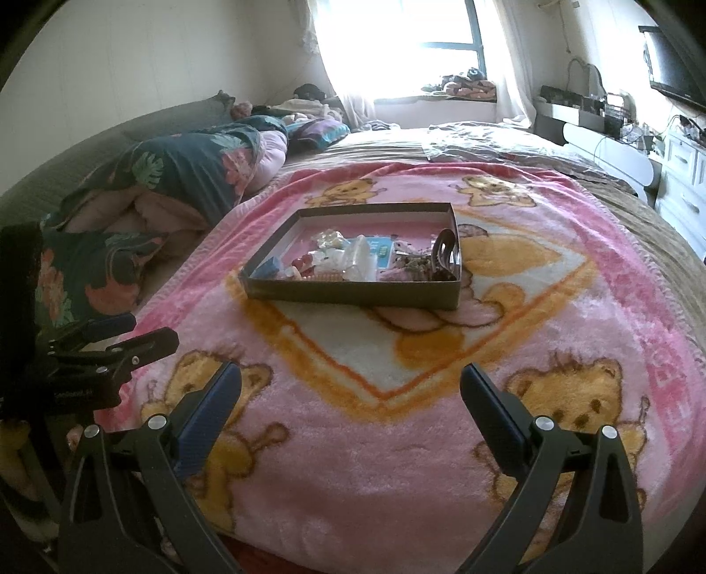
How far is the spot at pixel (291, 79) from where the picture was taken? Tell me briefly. The camera is 219.5 cm from the spot at pixel (291, 79).
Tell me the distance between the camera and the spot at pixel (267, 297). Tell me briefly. 37.2 cm from the camera.
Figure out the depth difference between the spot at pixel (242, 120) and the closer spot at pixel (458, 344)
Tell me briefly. Looks like 73.6 cm.
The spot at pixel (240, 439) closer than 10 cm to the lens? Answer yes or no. no
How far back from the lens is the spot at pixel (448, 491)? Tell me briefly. The spot at pixel (448, 491) sits about 14.9 cm away.
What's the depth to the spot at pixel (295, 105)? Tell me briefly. Its depth is about 200.9 cm.
